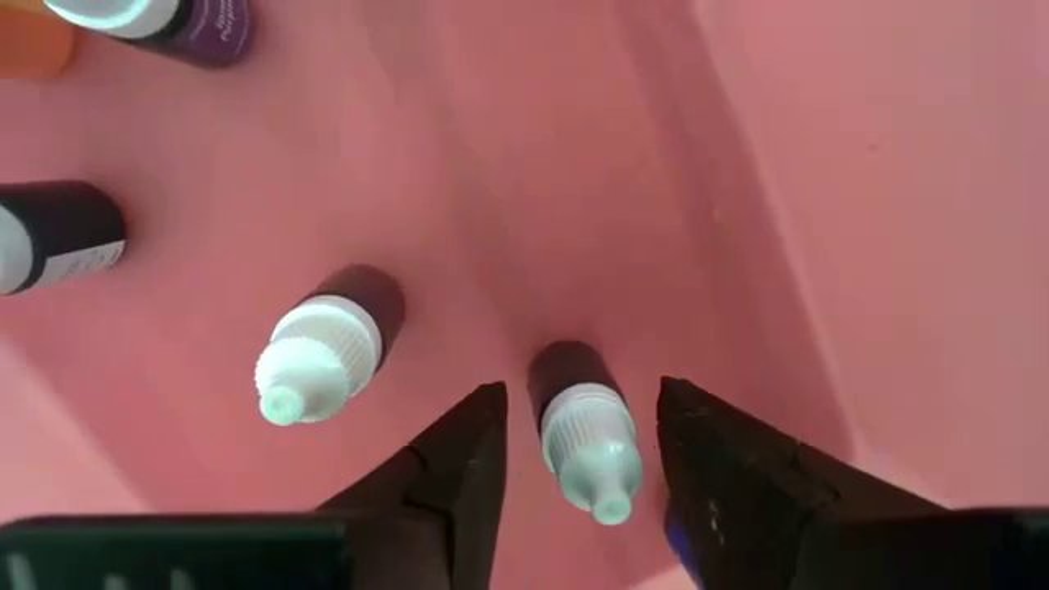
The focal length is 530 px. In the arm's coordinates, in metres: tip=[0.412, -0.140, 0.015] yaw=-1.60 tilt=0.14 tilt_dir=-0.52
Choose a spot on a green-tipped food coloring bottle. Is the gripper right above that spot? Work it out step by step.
Green-tipped food coloring bottle: at (585, 443)
Where the gripper would land: (578, 392)
Gap right in the picture: about -0.003 m
Gap up in the picture: about 0.002 m
Picture right, in the arm's axes = (cos(yaw), sin(yaw)) = (cos(-1.60), sin(-1.60)) = (-0.029, -1.000)
Picture up, in the arm's axes = (-sin(yaw), cos(yaw)) = (1.000, -0.029)
Move = gap right * picture right + gap up * picture up = -0.003 * (-0.029, -1.000) + 0.002 * (1.000, -0.029) = (0.002, 0.003) m
Goal = tip + move = (0.412, -0.140) + (0.002, 0.003) = (0.414, -0.137) m
Length of the move = sqrt(0.002^2 + 0.003^2) = 0.004 m
Lined up (within 0.02 m)? 0.004 < 0.02, so yes
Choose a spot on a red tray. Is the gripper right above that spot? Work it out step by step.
Red tray: at (853, 195)
Where the gripper would land: (578, 392)
Gap right in the picture: about 0.064 m
Gap up in the picture: about 0.040 m
Picture right, in the arm's axes = (cos(yaw), sin(yaw)) = (cos(-1.60), sin(-1.60)) = (-0.029, -1.000)
Picture up, in the arm's axes = (-sin(yaw), cos(yaw)) = (1.000, -0.029)
Move = gap right * picture right + gap up * picture up = 0.064 * (-0.029, -1.000) + 0.040 * (1.000, -0.029) = (0.038, -0.065) m
Goal = tip + move = (0.412, -0.140) + (0.038, -0.065) = (0.450, -0.205) m
Length of the move = sqrt(0.038^2 + (-0.065)^2) = 0.075 m
Lined up (within 0.02 m)? 0.075 >= 0.02, so no
